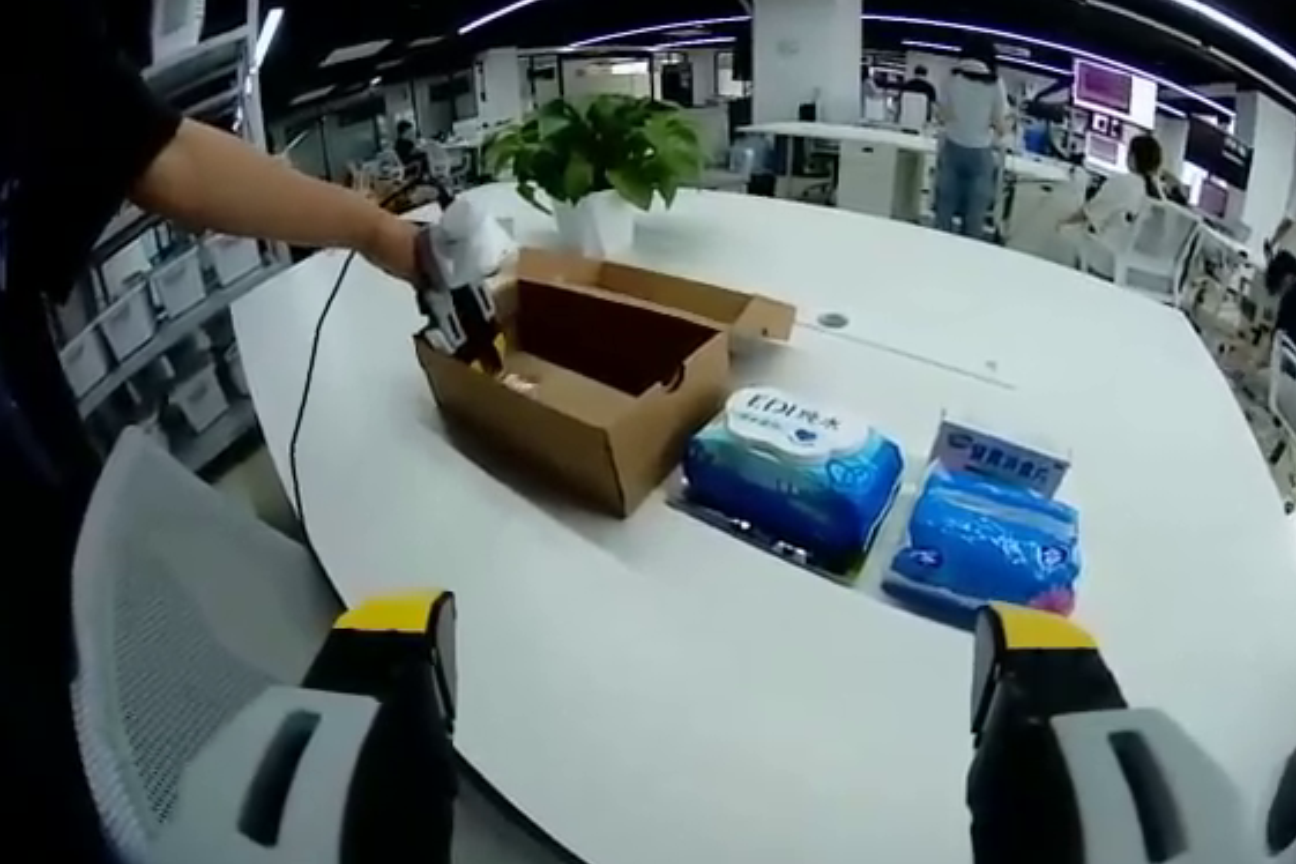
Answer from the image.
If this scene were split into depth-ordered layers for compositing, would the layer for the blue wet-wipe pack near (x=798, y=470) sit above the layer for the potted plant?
yes
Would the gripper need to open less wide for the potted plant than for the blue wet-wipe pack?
no
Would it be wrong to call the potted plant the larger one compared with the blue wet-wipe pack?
no
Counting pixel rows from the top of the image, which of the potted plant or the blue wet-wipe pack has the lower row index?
the potted plant
